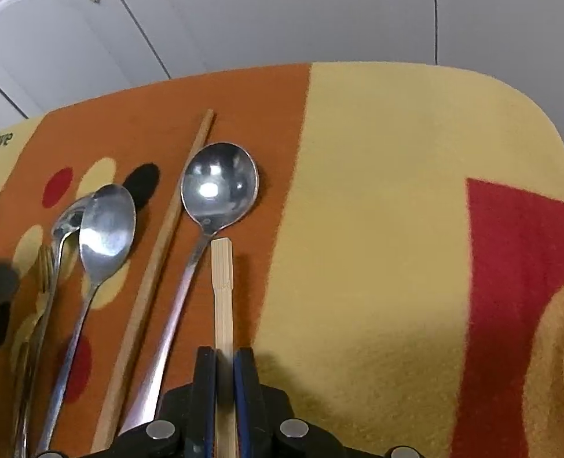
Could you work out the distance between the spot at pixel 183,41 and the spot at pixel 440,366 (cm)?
57.0 centimeters
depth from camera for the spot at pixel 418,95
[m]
0.185 meters
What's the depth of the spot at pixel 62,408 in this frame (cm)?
13.1 centimeters
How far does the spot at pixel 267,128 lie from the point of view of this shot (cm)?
19.4 centimeters
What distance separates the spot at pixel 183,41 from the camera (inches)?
20.0 inches
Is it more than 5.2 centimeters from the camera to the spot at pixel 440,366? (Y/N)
Y
